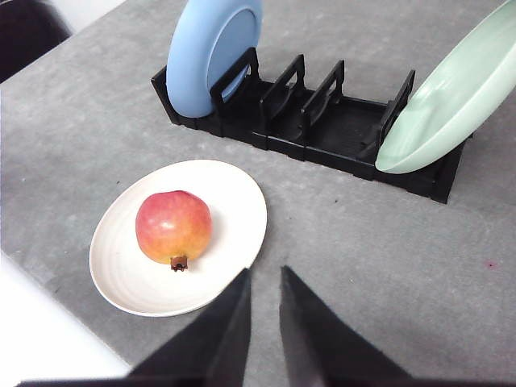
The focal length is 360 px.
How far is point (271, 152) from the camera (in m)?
0.491
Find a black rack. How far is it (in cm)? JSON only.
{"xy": [332, 129], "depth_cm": 48.6}
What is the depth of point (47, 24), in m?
1.504
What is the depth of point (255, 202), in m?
0.419
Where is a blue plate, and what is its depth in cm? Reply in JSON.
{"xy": [215, 30], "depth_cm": 41.5}
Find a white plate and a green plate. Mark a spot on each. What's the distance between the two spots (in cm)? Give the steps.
White plate: at (142, 286), depth ≈ 38.6 cm
Green plate: at (423, 124), depth ≈ 41.6 cm
Difference in the image plane ≈ 35.6 cm
Depth difference = 41.6 - 38.6 = 3.0 cm
Straight-line distance = sqrt(difference in the image plane^2 + depth difference^2) = sqrt(35.6^2 + 3.0^2) = 35.7 cm
